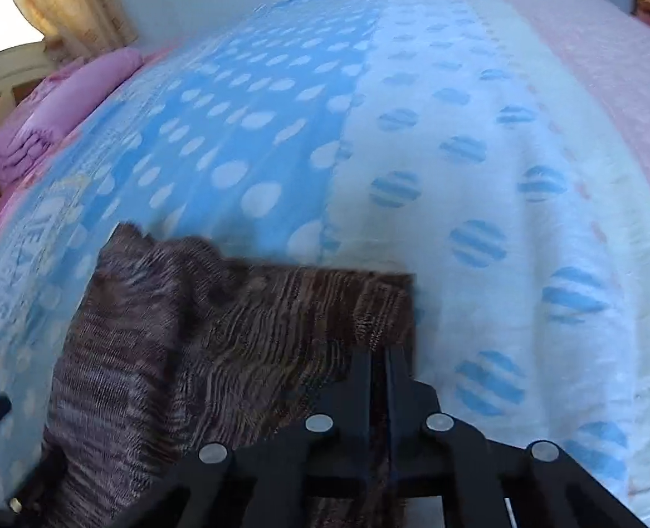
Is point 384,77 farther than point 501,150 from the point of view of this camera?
Yes

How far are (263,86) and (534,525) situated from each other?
17.15 inches

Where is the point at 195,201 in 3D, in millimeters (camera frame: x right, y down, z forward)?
(-106, -50, 262)

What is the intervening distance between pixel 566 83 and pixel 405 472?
0.340m

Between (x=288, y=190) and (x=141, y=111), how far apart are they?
0.463 metres

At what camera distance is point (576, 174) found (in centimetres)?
16.5

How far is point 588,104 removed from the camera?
202 mm

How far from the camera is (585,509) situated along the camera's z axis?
39mm

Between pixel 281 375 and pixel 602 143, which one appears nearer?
pixel 281 375

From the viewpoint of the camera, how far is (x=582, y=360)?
0.108 metres

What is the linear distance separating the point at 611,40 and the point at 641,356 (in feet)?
1.591

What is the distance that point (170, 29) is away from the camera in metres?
1.658

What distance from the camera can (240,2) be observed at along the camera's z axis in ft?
5.107

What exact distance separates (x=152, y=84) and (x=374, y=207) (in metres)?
0.684

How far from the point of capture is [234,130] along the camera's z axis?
31.5 centimetres

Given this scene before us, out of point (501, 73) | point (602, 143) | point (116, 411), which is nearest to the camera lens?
point (116, 411)

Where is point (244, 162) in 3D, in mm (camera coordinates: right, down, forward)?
(-67, -82, 266)

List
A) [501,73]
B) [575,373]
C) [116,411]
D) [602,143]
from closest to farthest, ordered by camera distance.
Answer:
[575,373]
[116,411]
[602,143]
[501,73]

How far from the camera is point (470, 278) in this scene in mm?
154

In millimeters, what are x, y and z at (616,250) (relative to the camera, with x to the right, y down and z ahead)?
(152, -8, 132)

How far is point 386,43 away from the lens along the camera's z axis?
353mm

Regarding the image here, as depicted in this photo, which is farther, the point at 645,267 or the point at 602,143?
the point at 602,143

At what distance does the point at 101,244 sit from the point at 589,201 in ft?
1.315
